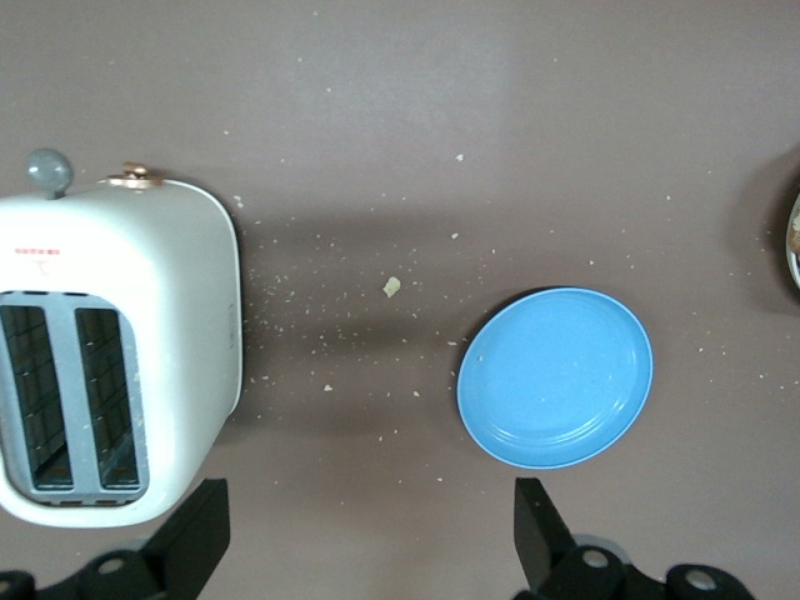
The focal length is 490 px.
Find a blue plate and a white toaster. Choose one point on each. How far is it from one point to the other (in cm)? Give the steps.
Blue plate: pixel (558, 375), depth: about 49.7 cm
White toaster: pixel (114, 363), depth: about 32.7 cm
Difference in the image plane: about 35.6 cm
Depth difference = 49.7 - 32.7 = 17.0 cm
Distance = sqrt(difference in the image plane^2 + depth difference^2) = sqrt(35.6^2 + 17.0^2) = 39.5 cm
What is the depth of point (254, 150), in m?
0.413
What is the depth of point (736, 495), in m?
0.569
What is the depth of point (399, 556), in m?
0.557
